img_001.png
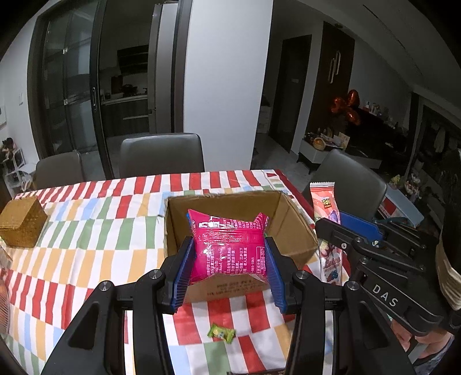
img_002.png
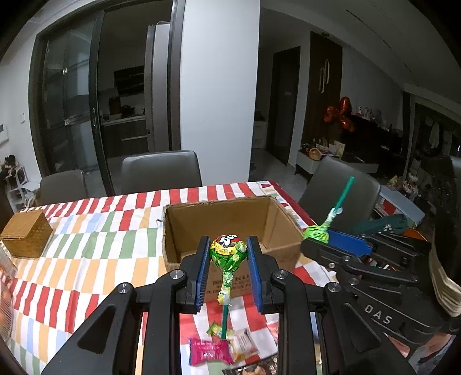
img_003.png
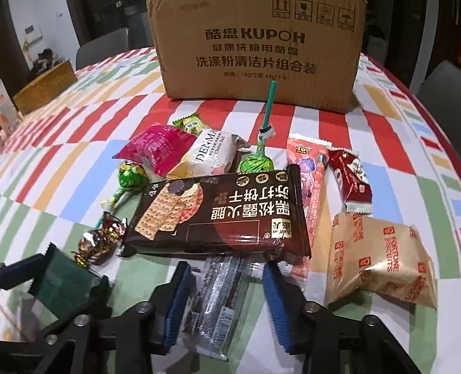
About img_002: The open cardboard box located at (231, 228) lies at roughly 0.404 m from the camera.
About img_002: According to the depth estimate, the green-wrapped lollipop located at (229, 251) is 0.105 m from the camera.
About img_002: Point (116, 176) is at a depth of 2.378 m.
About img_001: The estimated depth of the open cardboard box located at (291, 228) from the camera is 0.331 m.
